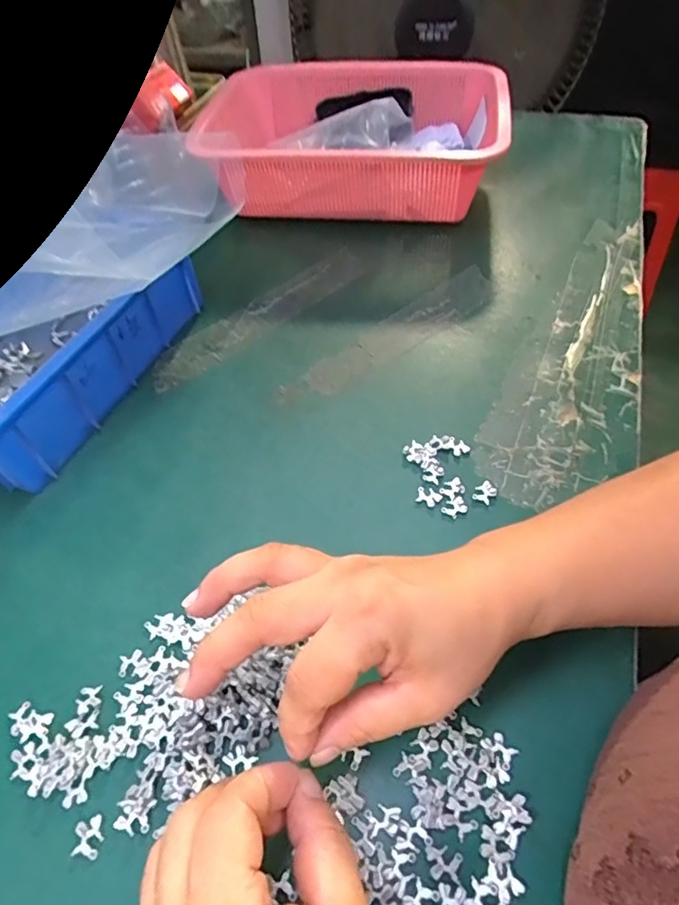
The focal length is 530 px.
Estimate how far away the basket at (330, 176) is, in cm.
54.5
